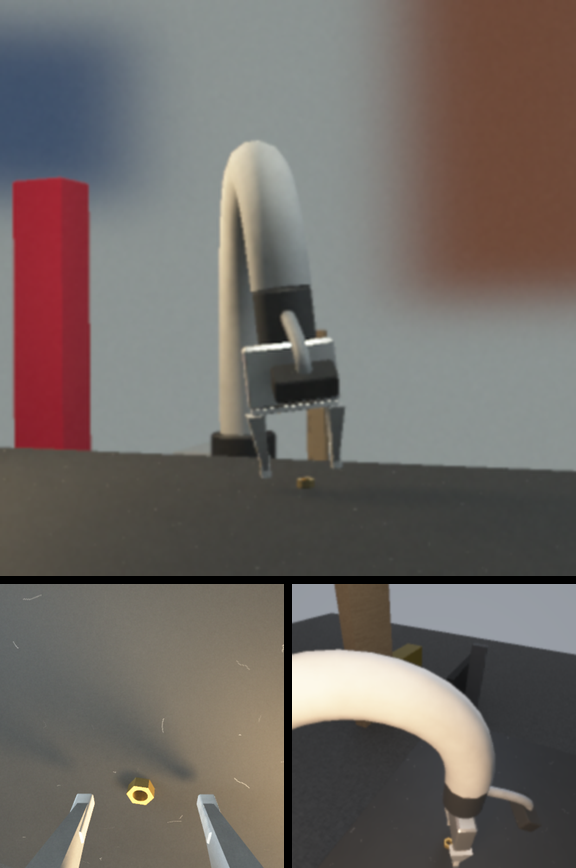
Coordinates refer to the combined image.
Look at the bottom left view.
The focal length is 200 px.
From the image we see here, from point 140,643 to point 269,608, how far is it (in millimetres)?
56

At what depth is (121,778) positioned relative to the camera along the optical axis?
141 mm

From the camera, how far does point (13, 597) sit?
9.5 cm

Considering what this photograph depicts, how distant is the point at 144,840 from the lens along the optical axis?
172 millimetres

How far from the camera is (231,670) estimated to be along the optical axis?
0.098 m

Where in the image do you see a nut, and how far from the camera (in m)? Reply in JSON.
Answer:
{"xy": [139, 794], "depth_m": 0.141}

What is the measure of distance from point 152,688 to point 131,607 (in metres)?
0.037

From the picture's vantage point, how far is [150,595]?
0.087 metres

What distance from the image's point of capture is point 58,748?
134 mm

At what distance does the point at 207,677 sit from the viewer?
101mm

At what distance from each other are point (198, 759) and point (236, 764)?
2.4 cm

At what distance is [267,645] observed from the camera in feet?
0.297

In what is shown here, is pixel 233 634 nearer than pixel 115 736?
Yes

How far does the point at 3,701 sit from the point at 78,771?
0.202ft

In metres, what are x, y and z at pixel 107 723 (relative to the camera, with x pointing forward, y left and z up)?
(0.120, 0.020, 0.001)

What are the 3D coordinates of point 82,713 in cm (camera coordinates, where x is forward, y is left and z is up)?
(11.9, 3.4, 0.7)
